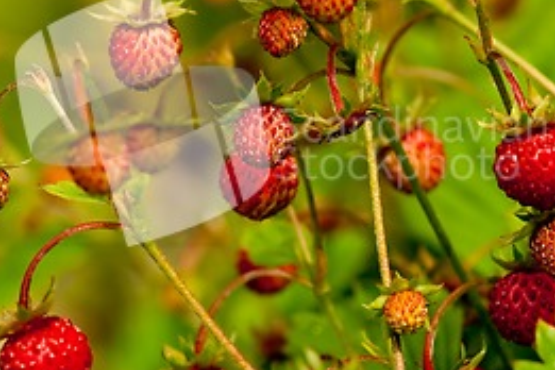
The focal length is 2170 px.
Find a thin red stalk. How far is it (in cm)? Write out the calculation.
Location: (52, 245)
Edges: (18, 298), (120, 222)
Span in the image = √((120 − 18)² + (298 − 222)²) = 127 px
Actual span ≈ 1.7 cm
Depth = focal length × actual span ÷ span in the image = 2170 × 1.7 ÷ 127 = 29.0 cm
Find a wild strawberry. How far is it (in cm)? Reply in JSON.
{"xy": [45, 360], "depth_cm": 27.9}
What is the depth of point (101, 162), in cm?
28.3
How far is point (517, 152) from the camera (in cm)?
27.4
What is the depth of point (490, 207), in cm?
36.1
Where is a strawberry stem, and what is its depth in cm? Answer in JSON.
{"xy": [230, 345], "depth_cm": 27.3}
